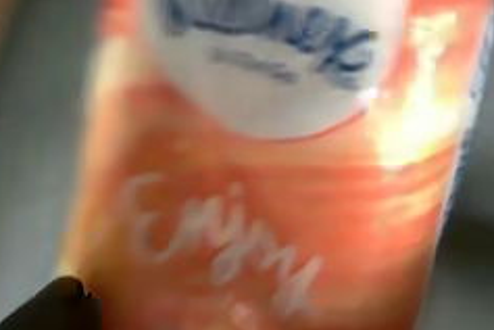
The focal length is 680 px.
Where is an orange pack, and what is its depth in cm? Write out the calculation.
Position in the image: (290, 55)
Edges: (82, 159), (437, 231)
Span in the image = √((437 - 82)² + (231 - 159)²) = 362 px
Physical span ≈ 4.5 cm
Depth = focal length × physical span / span in the image = 680 × 4.5 / 362 = 8.5 cm
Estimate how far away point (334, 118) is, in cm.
8.0
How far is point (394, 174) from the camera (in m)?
0.081
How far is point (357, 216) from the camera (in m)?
0.081
